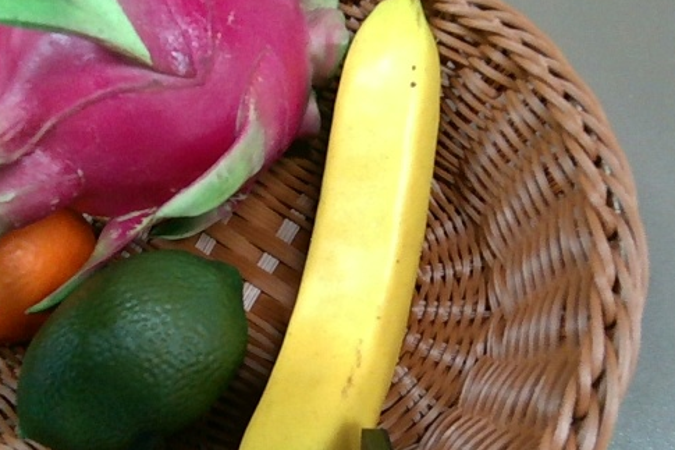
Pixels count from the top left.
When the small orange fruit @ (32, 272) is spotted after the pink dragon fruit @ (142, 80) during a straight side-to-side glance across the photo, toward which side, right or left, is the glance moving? left
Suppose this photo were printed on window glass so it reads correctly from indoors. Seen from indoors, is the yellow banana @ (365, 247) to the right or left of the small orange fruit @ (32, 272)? right
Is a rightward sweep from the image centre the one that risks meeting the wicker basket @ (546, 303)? yes
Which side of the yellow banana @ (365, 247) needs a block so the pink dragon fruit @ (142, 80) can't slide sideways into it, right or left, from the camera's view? left
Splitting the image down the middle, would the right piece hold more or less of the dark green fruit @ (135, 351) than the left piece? less
